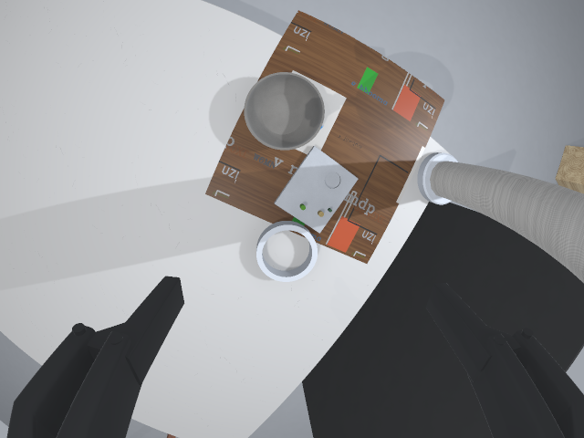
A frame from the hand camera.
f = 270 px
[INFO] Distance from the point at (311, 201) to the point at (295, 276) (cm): 11.8
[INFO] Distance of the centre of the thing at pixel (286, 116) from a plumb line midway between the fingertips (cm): 11.1
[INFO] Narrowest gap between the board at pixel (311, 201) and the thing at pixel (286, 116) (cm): 2.2
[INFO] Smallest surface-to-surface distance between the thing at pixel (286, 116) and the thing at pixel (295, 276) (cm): 10.8
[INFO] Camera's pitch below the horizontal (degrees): 74
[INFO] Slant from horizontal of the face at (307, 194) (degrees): 0
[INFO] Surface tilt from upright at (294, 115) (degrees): 90
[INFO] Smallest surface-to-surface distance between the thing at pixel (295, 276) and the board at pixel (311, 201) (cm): 0.5
